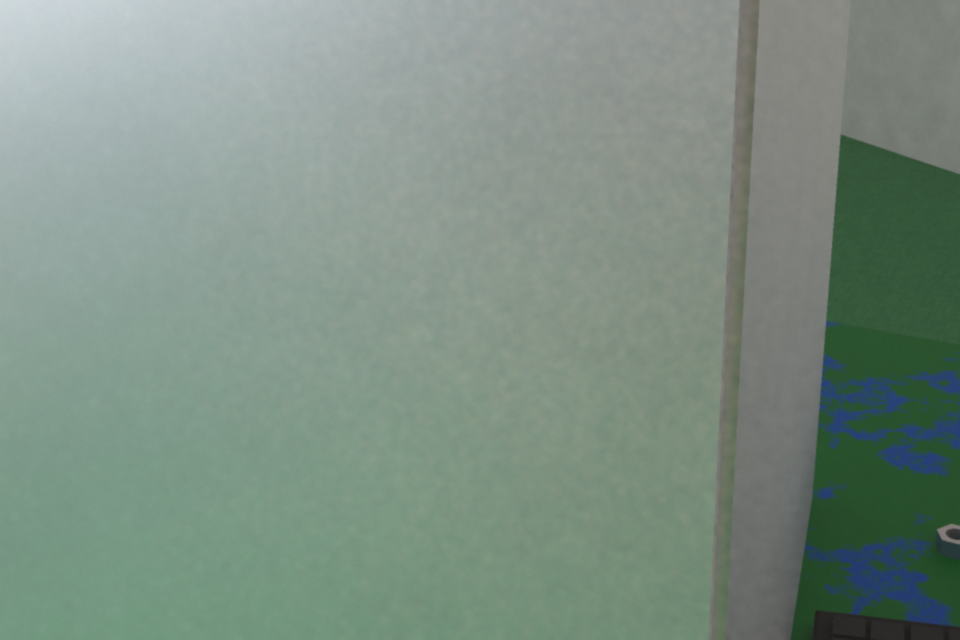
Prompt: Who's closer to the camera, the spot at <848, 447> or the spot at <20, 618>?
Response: spot at <20, 618>

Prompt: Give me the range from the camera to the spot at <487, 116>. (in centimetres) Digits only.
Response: 35.0

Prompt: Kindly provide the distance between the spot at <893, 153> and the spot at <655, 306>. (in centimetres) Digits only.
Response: 364.2

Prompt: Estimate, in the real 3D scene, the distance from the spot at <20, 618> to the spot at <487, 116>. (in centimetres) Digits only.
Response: 21.1

